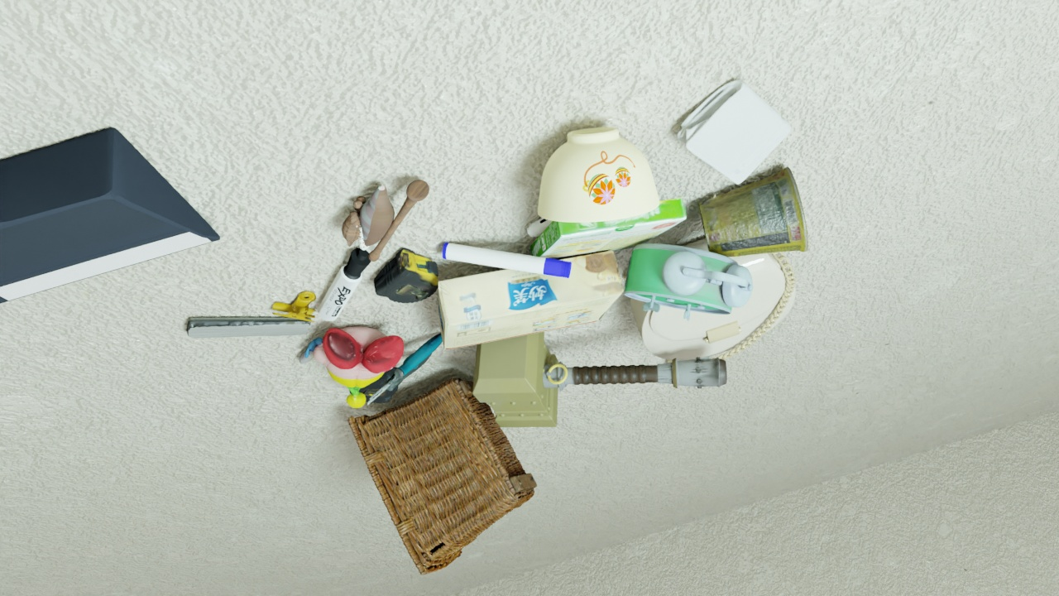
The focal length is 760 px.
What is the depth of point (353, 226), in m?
0.721
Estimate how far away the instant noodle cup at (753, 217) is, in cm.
87.9
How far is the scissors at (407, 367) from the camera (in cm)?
100.0
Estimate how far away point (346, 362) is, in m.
0.915
